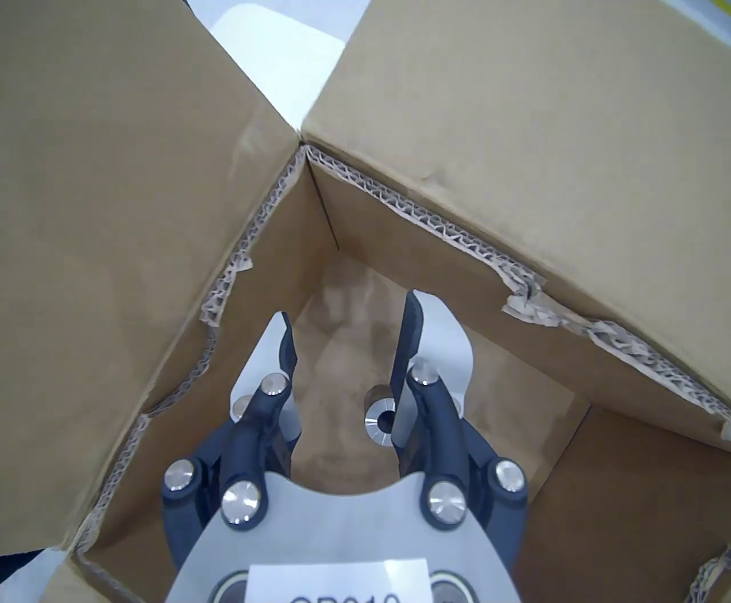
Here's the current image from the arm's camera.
[request] How far from the camera would you say the spot at pixel <82, 232> is? In cm, please. Number only.
[reply] 8.5
[request] which one closer to camera, the spot at pixel <449, 465> or the spot at pixel <257, 209>?
[reply] spot at pixel <449, 465>
[request] How far is the spot at pixel <82, 232> located from the spot at pixel <449, 465>? In cm, please. Number only.
[reply] 12.8
[request] Distance of the spot at pixel <257, 209> relative to the spot at pixel <446, 420>? In cm, please. Number only.
[reply] 11.6
